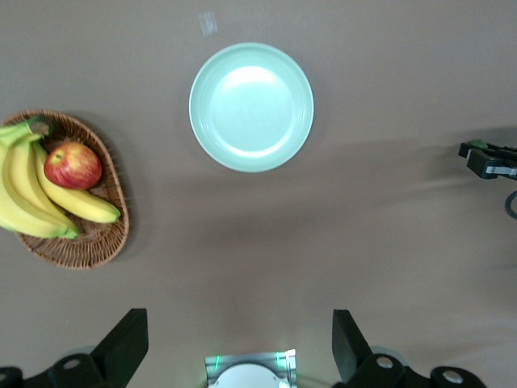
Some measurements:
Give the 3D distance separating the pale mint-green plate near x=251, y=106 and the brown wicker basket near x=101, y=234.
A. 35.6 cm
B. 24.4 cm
A. 35.6 cm
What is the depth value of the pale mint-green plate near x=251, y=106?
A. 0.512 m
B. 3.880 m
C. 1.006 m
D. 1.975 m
A. 0.512 m
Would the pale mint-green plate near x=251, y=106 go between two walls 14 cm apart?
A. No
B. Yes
A. No
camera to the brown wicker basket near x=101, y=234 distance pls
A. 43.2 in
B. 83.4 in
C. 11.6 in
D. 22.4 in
D. 22.4 in
